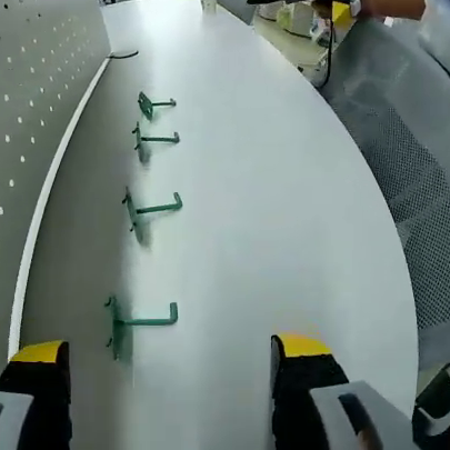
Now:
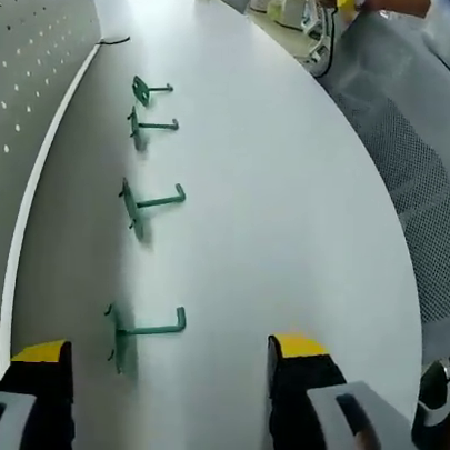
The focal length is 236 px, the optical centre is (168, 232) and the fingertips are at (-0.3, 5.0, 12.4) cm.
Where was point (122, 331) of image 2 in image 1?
[120, 322]
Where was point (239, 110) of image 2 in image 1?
[239, 122]
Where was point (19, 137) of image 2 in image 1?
[34, 148]
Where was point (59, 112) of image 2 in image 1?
[71, 126]
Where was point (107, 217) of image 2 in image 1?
[111, 222]
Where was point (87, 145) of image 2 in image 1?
[95, 156]
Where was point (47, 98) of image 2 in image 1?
[59, 112]
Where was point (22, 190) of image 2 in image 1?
[37, 197]
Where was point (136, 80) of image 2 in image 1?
[141, 96]
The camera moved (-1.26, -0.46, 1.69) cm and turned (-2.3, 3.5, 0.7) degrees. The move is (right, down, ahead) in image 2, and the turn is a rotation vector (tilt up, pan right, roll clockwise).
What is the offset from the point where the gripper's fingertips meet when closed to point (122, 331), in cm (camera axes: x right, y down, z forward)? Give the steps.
In image 1: (120, 322)
Lens distortion: small
With the camera's turn undone = (120, 322) rotated by (2.3, -3.5, -0.7) degrees = (107, 313)
Disparity in y = 313 - 331 = -18 px
Pixels from centre = 313 - 232 = 81 px
Depth = (focal length · move down - pixels from centre · move ahead) / disparity = (236 · (-0.46) - 81 · 1.69) / (-18) = (-108.56 - 136.89) / (-18) = -245.45 / (-18) = 13.6 cm
Right of the camera ≈ -2.9 cm
Down from the camera ≈ 6.2 cm
Offset = (right, down, depth) - fingertips = (-2.9, 6.2, 13.6) - (-0.3, 5.0, 12.4) = (-2.6, 1.2, 1.2) cm
Would the fingertips close on that exact spot? maybe
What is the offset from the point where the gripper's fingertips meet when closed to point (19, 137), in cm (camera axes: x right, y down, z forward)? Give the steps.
In image 1: (34, 148)
Lens distortion: too large to triangulate
Depth ≈ 15.3 cm
Right of the camera ≈ -12.3 cm
Down from the camera ≈ -7.8 cm
Offset = (right, down, depth) - fingertips = (-12.3, -7.8, 15.3) - (-0.3, 5.0, 12.4) = (-12.0, -12.8, 2.9) cm
Would the fingertips close on that exact spot? no
